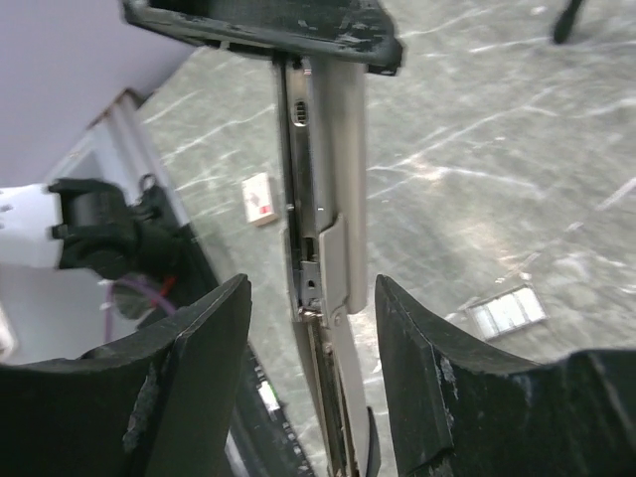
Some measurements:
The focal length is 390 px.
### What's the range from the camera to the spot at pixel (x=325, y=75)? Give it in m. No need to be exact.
0.14 meters

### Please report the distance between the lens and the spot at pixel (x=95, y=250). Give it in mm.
363 millimeters

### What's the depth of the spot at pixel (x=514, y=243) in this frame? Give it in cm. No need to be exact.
33 centimeters

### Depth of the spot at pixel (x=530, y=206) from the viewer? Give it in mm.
335 millimeters

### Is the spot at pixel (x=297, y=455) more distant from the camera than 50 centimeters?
no

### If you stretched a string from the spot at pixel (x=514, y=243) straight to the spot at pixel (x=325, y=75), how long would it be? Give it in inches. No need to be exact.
10 inches

